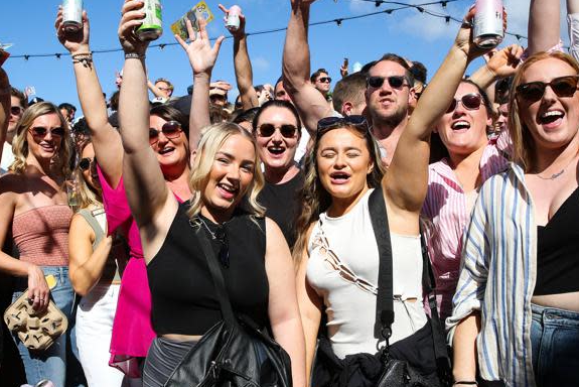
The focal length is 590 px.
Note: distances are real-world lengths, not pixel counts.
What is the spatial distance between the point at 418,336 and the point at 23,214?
3.02 m

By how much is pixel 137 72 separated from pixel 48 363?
8.34 ft

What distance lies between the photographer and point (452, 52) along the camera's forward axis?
2.60 meters

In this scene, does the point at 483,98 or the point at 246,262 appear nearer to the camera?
the point at 246,262

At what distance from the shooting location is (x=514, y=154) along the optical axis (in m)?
2.68

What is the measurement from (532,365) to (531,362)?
14 millimetres

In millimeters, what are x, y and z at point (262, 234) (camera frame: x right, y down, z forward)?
(-129, 191, 2741)

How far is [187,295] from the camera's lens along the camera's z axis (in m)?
2.49

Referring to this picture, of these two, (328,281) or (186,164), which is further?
(186,164)

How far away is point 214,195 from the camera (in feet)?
8.88

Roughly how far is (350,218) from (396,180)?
0.95 feet

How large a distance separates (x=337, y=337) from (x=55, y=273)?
236cm

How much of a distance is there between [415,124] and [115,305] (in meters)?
2.32

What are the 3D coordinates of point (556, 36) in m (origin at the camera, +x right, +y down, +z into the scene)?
(1.34, -0.79, 3.13)

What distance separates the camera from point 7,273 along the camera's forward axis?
3973 mm

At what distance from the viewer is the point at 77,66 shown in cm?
260

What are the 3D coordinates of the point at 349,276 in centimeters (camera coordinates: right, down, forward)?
(27, 38, 270)

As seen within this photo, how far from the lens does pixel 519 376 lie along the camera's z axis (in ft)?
7.73

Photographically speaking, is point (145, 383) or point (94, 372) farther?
point (94, 372)

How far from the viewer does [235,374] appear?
236cm

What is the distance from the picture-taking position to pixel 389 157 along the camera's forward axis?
3594 millimetres
